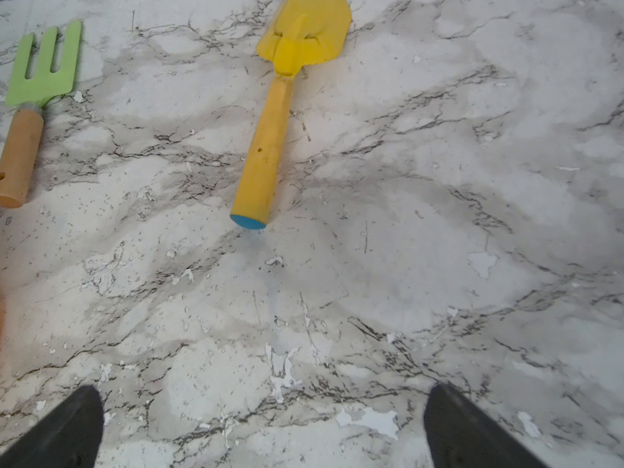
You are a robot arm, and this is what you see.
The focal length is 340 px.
**What is the Euclidean distance between the surface at column 324, row 347 and the surface at column 441, row 278?**
about 81 mm

**Can you tell how far the surface at column 441, row 278 is from the camera?**
about 227 mm

**Please give distance of the surface at column 464, row 59 from the surface at column 139, row 155.**
about 259 mm

**What's the spatial distance between the surface at column 360, row 415 and the surface at column 323, row 77?**
about 222 mm

**Who is nearer to the camera, the surface at column 327, row 92 or the surface at column 360, row 415?**
the surface at column 360, row 415

**Determine whether the surface at column 464, row 59 is located at a distance greater than 100 mm from the camera. Yes or no?**
yes

**If I'm looking through this camera, how far away is the surface at column 324, row 347?**
about 215 mm

**Estimate how far from the lens the surface at column 139, row 155 is.**
about 254 mm

